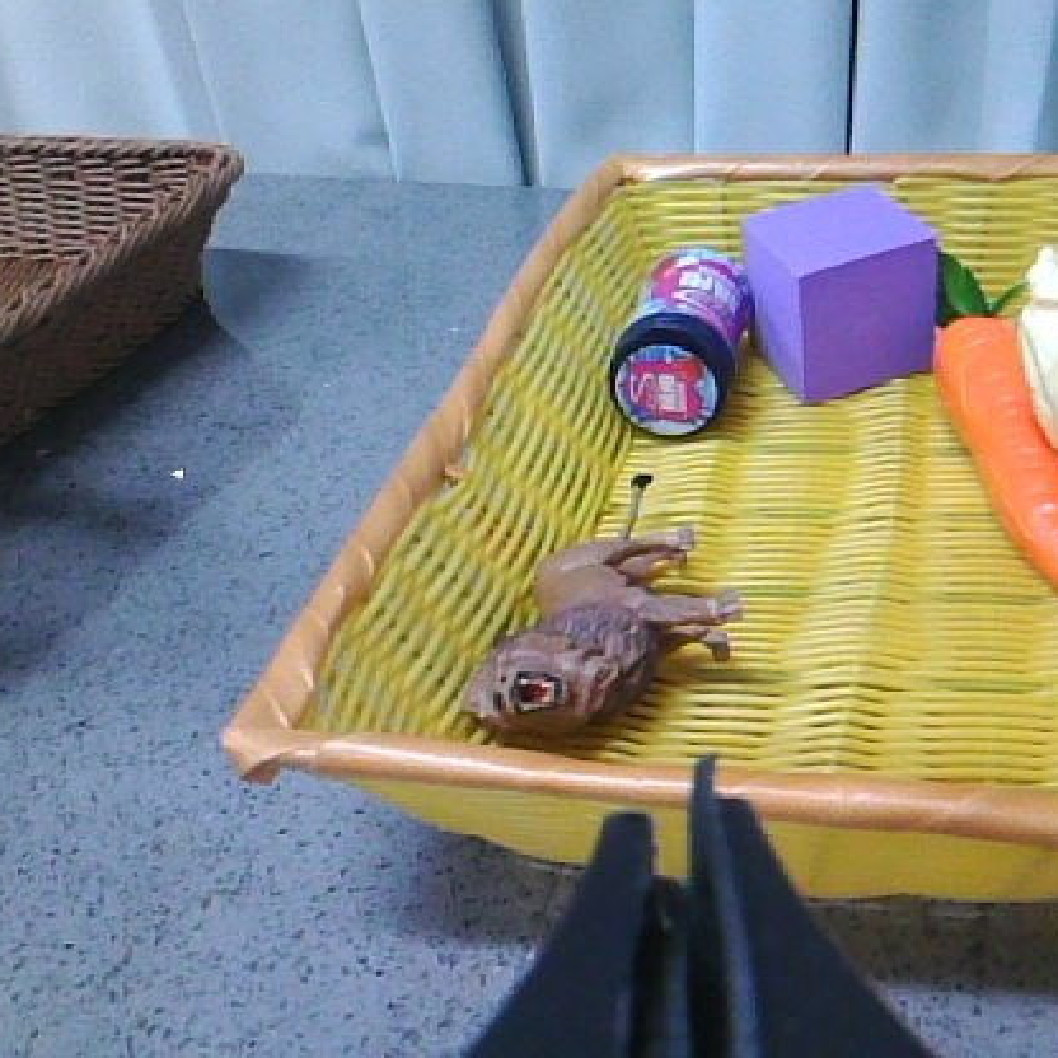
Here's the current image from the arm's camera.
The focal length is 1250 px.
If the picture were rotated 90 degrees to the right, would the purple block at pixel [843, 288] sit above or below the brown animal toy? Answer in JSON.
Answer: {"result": "below"}
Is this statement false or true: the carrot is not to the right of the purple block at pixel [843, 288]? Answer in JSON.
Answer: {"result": "false"}
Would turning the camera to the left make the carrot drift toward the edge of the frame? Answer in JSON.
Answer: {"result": "yes"}
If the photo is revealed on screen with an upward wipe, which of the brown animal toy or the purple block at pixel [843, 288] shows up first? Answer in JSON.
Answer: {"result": "the brown animal toy"}
